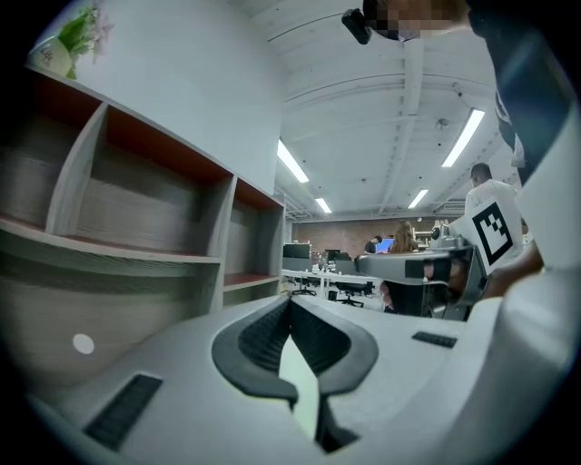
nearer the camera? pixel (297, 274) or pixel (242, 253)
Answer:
Pixel (242, 253)
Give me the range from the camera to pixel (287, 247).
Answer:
2.95 m
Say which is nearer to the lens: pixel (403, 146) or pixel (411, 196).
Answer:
Pixel (403, 146)
